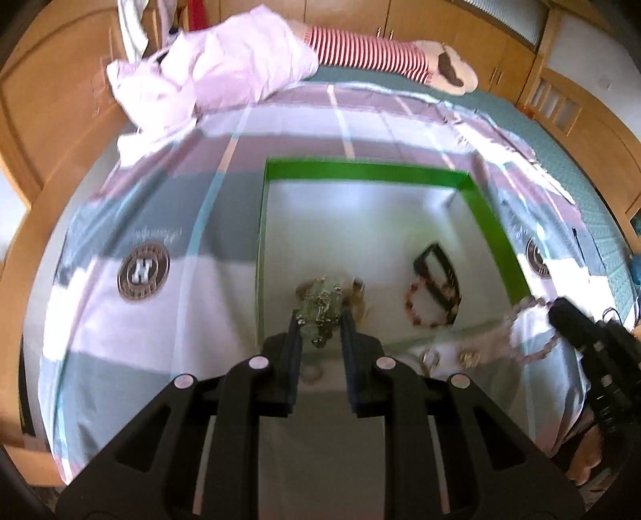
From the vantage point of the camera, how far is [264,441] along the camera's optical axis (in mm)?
167

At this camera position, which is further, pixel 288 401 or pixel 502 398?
pixel 502 398

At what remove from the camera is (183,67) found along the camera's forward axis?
0.365m

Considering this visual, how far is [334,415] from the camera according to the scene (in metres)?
0.186

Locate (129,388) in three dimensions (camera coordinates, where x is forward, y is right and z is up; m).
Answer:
(0.168, -0.198, -0.139)

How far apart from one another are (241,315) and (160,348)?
98 millimetres

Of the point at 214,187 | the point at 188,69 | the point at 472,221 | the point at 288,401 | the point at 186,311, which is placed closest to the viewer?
the point at 288,401

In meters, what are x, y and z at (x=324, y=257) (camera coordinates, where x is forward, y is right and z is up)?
(0.275, 0.005, -0.004)

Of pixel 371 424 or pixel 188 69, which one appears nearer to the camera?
pixel 371 424

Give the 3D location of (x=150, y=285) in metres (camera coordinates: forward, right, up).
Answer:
(0.234, -0.196, -0.036)

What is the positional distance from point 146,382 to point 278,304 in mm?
167

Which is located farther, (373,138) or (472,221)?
(373,138)

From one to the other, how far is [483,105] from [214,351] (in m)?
1.237

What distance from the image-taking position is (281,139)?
1.326ft

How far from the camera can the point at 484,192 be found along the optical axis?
1.204 ft

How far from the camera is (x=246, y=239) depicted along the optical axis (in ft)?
0.913

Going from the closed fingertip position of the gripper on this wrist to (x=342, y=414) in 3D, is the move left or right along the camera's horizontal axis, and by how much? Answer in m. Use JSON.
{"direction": "right", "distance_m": 0.021}

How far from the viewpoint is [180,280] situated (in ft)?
0.794

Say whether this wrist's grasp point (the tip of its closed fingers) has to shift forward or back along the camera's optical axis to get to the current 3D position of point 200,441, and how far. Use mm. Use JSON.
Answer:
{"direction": "back", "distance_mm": 80}

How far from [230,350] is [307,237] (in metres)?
0.152

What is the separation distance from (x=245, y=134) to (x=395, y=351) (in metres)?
0.426

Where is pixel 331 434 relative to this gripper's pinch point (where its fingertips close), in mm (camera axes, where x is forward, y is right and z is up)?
(45, 10, -126)

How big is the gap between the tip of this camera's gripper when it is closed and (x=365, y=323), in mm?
121

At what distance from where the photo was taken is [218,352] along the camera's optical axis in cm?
20.6

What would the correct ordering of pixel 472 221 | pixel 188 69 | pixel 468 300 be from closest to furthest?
pixel 468 300 < pixel 472 221 < pixel 188 69

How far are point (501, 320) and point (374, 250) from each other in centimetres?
19.4

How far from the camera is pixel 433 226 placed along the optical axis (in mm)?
316
